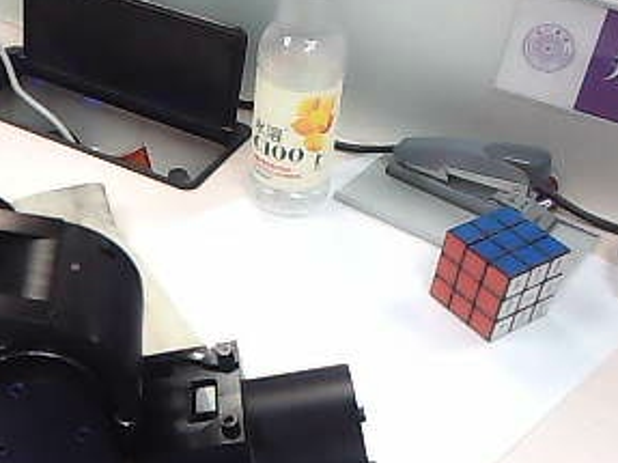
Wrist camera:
A crop window starts centred on the image; to bring it closer to the stapler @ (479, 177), should it slide right or left?
right
If you stood behind the camera looking the way it points, which hand would be on the side of the stapler: left or right?
right
